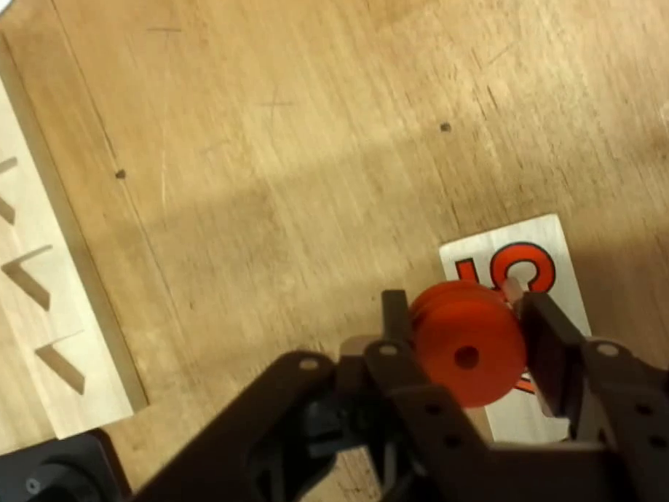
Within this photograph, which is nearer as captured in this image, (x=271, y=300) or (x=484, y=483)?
(x=484, y=483)

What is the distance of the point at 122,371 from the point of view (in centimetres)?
29.1

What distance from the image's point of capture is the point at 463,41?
0.773 ft

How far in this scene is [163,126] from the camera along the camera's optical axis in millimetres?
279

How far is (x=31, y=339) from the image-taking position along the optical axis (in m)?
0.30

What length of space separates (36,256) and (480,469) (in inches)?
11.10

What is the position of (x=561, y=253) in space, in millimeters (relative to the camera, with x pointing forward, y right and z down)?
(228, 100, 1)

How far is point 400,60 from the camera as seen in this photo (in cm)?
24.4

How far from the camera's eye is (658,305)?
226 millimetres

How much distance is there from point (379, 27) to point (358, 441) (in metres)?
0.19

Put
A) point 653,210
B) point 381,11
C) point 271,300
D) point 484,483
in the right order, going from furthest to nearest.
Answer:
point 271,300, point 381,11, point 653,210, point 484,483

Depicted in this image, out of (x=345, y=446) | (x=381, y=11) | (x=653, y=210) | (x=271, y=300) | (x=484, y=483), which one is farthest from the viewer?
(x=271, y=300)

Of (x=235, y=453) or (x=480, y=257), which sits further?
(x=480, y=257)

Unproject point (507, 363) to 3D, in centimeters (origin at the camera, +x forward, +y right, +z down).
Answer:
(15.6, 5.2, 3.4)

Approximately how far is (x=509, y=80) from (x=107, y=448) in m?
0.28

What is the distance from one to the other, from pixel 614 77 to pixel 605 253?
0.08m

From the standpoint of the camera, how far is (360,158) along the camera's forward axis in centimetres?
25.4

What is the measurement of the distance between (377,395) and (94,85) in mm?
250

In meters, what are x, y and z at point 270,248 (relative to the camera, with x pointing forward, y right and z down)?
(0.271, -0.032, -0.001)

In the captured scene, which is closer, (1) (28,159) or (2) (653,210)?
(2) (653,210)

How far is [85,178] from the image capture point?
295 millimetres

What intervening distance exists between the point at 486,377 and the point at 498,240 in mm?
94

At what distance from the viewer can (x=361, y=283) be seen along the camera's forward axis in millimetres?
260
